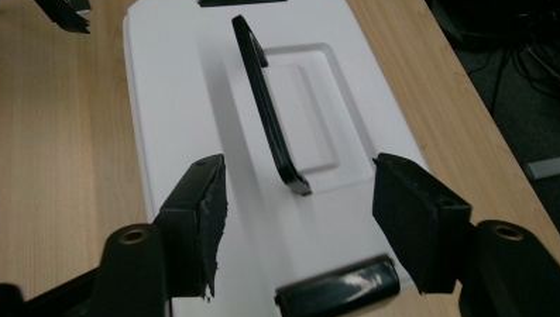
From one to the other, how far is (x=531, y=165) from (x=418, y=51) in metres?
1.134

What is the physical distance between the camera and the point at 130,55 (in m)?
0.202

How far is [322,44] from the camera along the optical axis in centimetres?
22.7

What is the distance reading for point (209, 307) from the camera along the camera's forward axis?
15.2 centimetres

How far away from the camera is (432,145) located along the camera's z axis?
38.6 cm

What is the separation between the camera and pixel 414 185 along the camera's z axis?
80mm

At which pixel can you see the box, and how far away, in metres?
(174, 92), 0.193 metres

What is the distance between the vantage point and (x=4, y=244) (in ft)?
0.882

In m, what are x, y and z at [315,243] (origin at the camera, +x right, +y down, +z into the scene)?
(0.020, 0.048, 0.174)

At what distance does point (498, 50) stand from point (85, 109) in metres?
1.823

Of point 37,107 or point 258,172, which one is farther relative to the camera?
point 37,107

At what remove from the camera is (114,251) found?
61 mm

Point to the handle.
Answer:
(268, 103)

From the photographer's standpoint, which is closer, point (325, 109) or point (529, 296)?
point (529, 296)

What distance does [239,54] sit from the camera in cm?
21.2

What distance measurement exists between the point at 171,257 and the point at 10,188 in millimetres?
317

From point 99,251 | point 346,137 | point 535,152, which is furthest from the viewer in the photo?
point 535,152

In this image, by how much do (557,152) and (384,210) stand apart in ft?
5.492

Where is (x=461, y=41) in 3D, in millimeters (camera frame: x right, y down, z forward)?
(883, -569, 1483)
